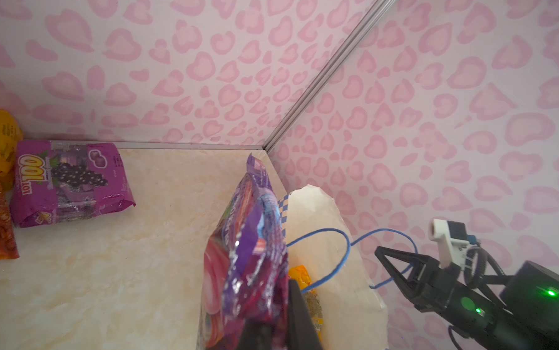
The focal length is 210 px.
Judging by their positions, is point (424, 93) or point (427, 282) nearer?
point (427, 282)

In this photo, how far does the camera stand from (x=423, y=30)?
0.564 m

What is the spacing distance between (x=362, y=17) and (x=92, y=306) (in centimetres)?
91.2

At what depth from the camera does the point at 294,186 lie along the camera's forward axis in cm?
89.1

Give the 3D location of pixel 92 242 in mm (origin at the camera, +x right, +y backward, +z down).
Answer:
(-359, -396, 121)

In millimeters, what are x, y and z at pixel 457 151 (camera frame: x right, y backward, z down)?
(460, -546, -56)

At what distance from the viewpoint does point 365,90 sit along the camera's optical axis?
675 mm

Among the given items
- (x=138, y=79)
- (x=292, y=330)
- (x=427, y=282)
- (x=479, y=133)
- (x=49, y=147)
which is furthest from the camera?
(x=479, y=133)

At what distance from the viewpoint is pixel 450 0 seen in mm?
524

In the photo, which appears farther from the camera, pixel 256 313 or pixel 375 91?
pixel 375 91

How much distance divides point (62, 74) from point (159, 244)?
358mm

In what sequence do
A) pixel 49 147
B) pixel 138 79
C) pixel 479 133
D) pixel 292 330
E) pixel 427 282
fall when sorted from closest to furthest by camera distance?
pixel 292 330 → pixel 427 282 → pixel 49 147 → pixel 138 79 → pixel 479 133

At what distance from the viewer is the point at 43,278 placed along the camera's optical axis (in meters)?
0.335

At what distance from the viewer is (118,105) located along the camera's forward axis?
47.9 cm

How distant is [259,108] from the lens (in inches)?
28.92

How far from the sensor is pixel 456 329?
0.990ft

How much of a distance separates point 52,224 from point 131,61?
12.83 inches

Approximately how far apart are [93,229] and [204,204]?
0.239 metres

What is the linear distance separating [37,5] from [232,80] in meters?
0.362

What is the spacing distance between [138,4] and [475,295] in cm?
68.8

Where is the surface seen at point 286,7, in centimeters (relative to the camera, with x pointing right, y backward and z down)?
(1.7, -49.4, -37.4)

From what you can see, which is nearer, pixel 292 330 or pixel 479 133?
pixel 292 330

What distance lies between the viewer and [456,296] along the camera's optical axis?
0.302 meters
